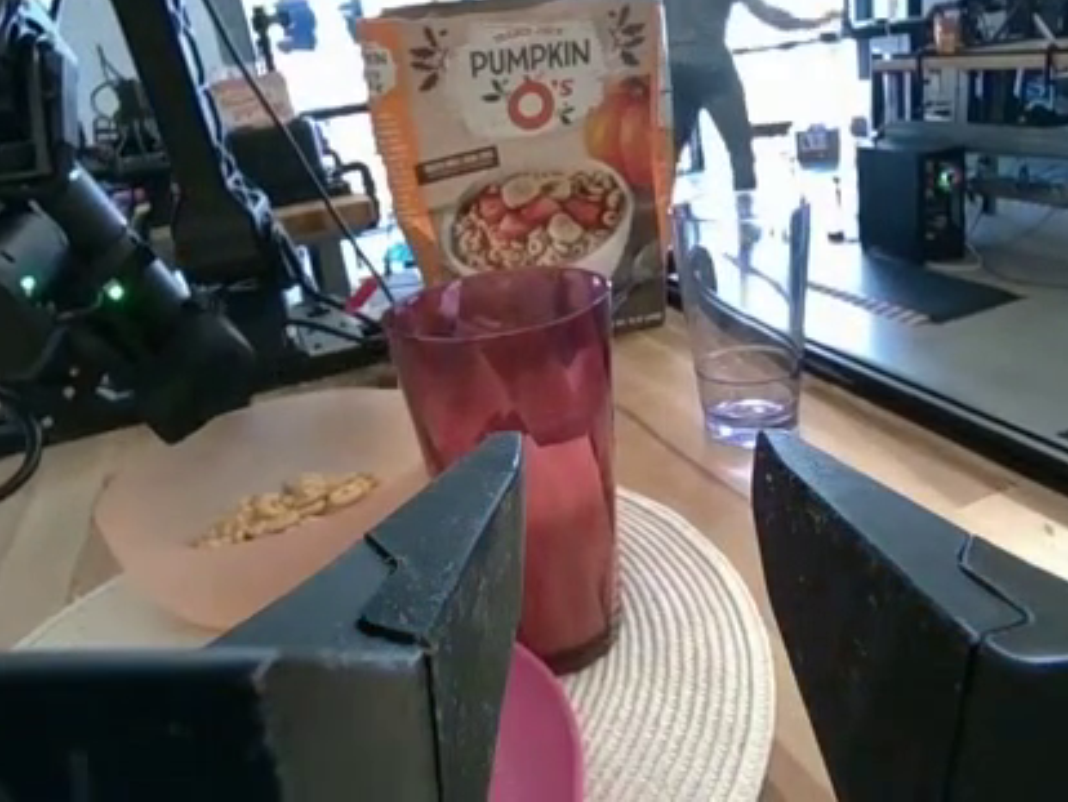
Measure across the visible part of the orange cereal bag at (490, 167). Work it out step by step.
Real span ≈ 23.4 cm
Edge pixels: (388, 175), (668, 154)
Apparent span = √((668 − 388)² + (175 − 154)²) = 281 px
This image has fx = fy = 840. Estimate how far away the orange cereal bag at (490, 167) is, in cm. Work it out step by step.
Distance = focal length × real span / apparent span = 840 × 23.4 / 281 = 70.0 cm
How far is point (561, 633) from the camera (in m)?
0.348
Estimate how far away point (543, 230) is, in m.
0.705
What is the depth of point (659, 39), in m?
0.666
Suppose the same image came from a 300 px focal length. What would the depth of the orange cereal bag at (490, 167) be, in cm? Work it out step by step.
Distance = focal length × real span / apparent span = 300 × 23.4 / 281 = 25.0 cm
